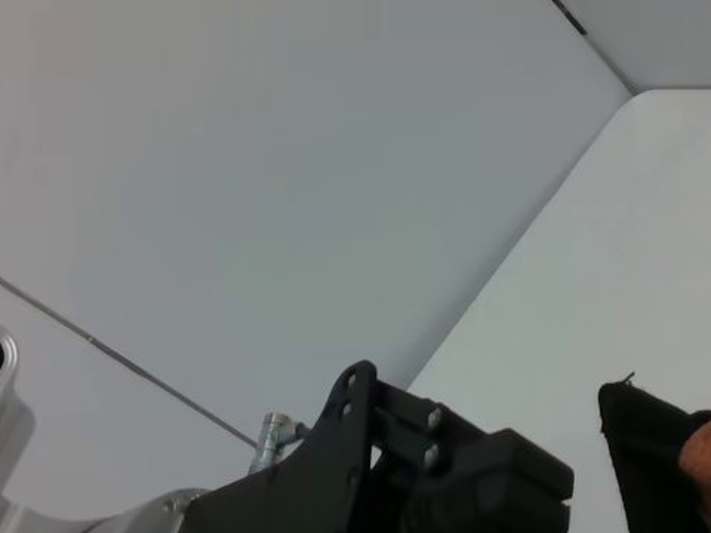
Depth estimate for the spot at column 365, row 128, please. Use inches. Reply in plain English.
Approximately 25 in.
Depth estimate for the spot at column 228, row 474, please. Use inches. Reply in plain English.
Approximately 25 in.
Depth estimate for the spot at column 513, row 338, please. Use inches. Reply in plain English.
Approximately 24 in.
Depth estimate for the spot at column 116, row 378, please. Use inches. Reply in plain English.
Approximately 24 in.
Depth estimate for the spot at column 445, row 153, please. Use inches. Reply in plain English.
Approximately 26 in.
